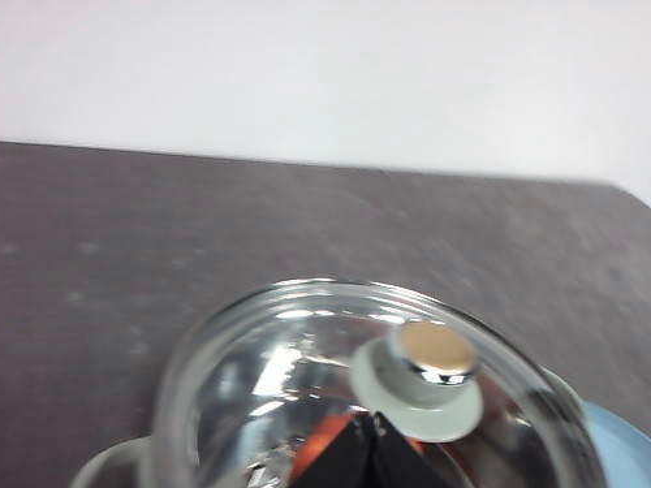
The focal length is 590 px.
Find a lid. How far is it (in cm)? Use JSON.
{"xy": [373, 392], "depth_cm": 28.1}
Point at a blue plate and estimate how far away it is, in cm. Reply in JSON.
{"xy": [646, 483], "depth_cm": 52.9}
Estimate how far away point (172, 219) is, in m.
0.64
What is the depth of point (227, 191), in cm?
71.1
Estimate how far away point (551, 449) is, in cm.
35.1
